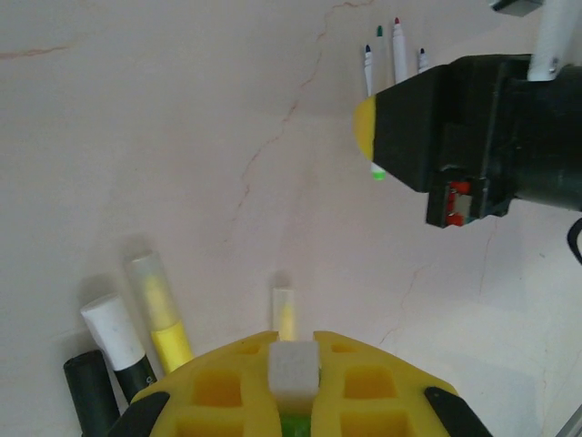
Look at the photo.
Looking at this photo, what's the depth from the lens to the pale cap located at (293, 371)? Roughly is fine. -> Close to 0.07 metres.
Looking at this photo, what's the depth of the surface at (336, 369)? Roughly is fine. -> Close to 0.07 metres.
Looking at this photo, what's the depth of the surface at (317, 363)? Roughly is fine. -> Close to 0.07 metres.
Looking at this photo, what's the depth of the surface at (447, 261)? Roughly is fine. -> Close to 0.32 metres.
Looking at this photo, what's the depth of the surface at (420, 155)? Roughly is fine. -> Close to 0.17 metres.
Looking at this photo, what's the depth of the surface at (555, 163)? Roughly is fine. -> Close to 0.13 metres.
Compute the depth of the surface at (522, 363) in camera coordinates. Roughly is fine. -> Estimated at 0.39 metres.
